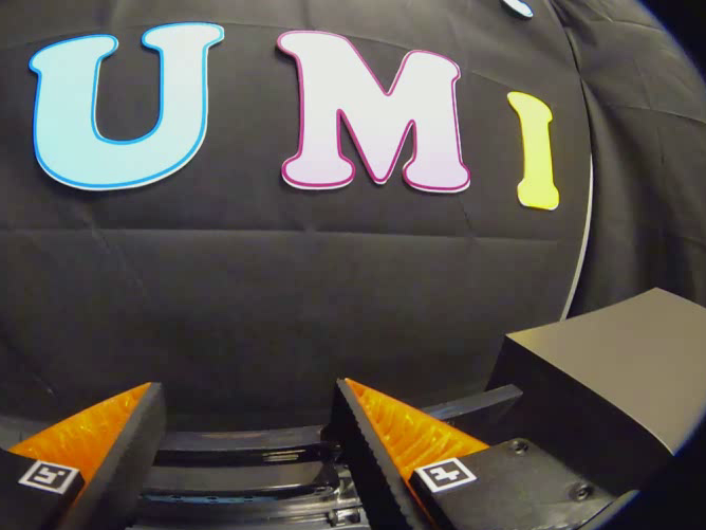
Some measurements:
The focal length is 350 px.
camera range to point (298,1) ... 425 millimetres
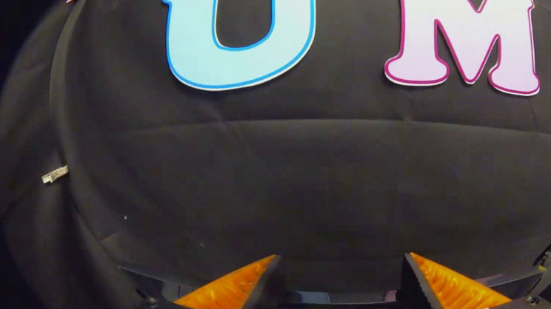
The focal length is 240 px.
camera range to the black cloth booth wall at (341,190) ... 437 millimetres
